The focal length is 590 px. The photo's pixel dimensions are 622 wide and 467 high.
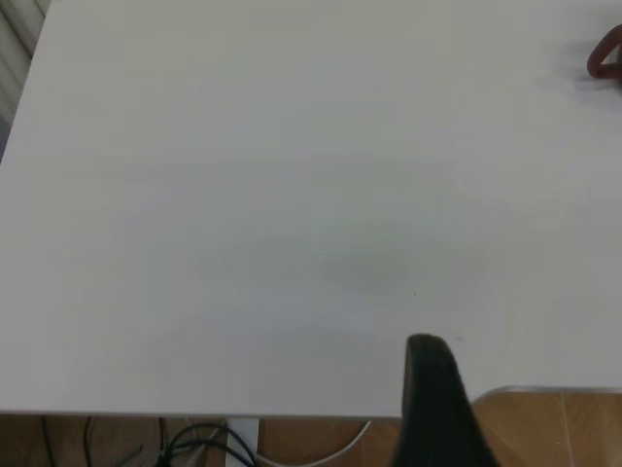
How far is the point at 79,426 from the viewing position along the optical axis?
3.923 ft

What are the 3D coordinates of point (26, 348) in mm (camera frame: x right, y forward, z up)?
(-228, 472, -85)

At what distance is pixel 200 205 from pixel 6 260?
0.167 m

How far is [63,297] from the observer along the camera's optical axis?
19.26 inches

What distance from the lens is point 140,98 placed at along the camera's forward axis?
57.7cm

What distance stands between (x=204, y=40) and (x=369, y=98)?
18.2 centimetres

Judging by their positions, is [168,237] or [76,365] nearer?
[76,365]

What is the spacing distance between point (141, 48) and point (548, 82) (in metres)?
0.399

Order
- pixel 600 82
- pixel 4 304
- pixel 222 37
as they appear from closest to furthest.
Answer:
pixel 4 304 → pixel 600 82 → pixel 222 37

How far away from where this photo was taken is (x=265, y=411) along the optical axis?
44.2 centimetres

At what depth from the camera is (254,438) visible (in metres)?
1.152

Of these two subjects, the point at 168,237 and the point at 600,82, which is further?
the point at 600,82

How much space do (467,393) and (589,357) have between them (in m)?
0.095

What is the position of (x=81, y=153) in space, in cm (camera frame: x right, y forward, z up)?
(-21.7, 55.2, 8.0)

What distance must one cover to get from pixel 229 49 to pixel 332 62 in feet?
0.346

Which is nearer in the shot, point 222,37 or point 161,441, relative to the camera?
point 222,37

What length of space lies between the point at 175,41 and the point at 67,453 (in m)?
0.906

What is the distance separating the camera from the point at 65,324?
1.570ft

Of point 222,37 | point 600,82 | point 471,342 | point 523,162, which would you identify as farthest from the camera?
point 222,37

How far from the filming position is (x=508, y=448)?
1.129 meters

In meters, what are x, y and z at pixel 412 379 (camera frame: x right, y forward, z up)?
(0.017, 0.105, -0.024)

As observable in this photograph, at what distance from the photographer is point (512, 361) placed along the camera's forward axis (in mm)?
448

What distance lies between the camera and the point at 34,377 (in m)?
0.461
